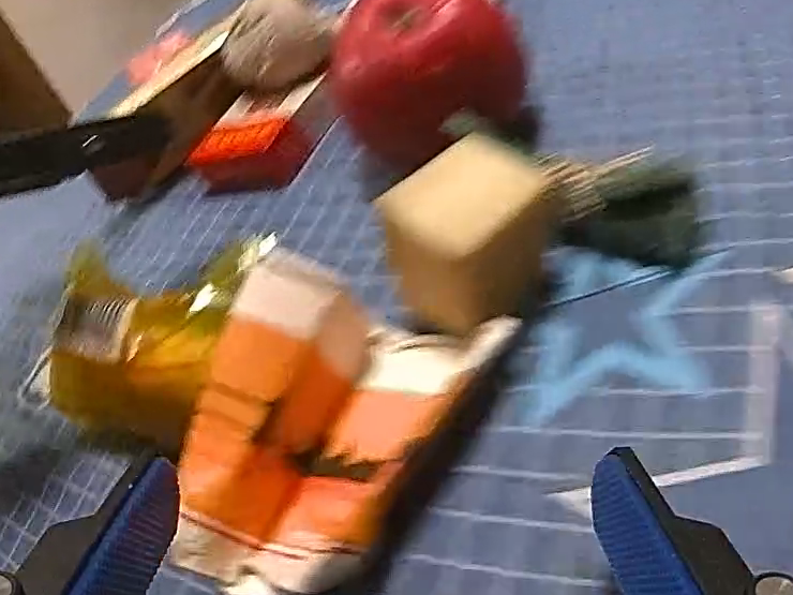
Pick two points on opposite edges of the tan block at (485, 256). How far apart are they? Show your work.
Real size ≈ 4.6 cm
Edge pixels: (423, 167), (520, 305)
Apparent size = √((520 - 423)² + (305 - 167)²) = 169 px
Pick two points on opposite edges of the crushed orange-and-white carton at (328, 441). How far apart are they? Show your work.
Real size ≈ 5.4 cm
Edge pixels: (200, 396), (411, 471)
Apparent size = √((411 - 200)² + (471 - 396)²) = 224 px
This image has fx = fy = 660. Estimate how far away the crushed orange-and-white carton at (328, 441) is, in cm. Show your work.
Distance from the camera = focal length · real size / apparent size = 660 · 5.4 / 224 = 15.9 cm
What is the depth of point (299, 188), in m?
0.29
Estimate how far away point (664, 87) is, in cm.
23.1
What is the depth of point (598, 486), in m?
0.12
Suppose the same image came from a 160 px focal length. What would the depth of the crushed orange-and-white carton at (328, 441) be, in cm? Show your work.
Distance from the camera = focal length · real size / apparent size = 160 · 5.4 / 224 = 3.9 cm
